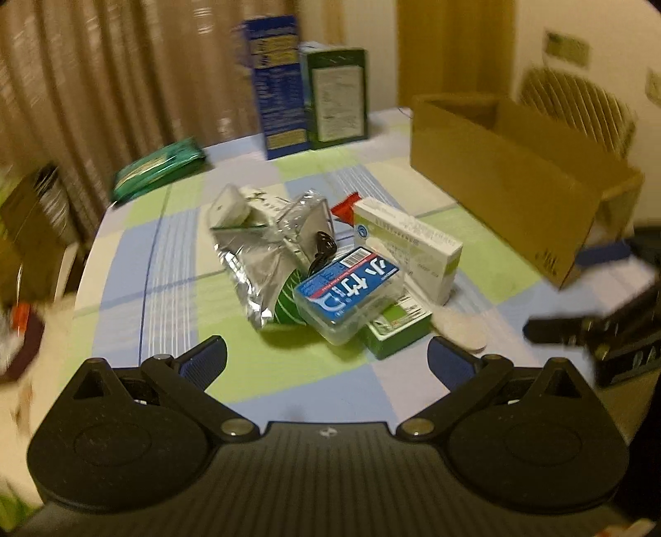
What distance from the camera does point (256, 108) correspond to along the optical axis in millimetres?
483

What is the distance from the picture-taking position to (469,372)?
93 millimetres

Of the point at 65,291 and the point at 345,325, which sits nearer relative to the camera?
the point at 345,325

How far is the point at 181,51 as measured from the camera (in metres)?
1.016

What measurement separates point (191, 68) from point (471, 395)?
60.24 inches

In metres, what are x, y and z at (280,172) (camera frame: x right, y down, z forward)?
(-0.082, -0.160, 0.516)

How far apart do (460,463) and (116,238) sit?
52.4 cm

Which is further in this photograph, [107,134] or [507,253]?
[107,134]

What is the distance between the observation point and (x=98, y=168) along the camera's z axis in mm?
1136

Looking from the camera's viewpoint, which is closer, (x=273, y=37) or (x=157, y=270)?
(x=157, y=270)

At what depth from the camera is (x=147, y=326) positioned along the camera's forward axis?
28.9 centimetres

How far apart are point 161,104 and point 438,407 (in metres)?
1.498

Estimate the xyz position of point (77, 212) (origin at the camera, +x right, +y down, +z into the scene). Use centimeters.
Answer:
(-125.5, -25.9, 114.8)

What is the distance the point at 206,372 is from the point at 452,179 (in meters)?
0.408

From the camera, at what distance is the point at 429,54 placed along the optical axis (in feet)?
2.172

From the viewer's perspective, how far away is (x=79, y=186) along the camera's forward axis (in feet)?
3.563

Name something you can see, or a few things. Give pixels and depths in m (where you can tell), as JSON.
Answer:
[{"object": "white box", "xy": [409, 248], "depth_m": 0.271}, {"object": "blue-labelled clear case", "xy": [349, 295]}, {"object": "silver foil bag", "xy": [260, 256], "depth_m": 0.302}, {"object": "green box", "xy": [397, 331], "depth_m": 0.236}, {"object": "red packet", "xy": [343, 209], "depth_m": 0.386}, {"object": "black cable", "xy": [322, 248]}]

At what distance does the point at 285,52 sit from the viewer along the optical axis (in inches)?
16.91
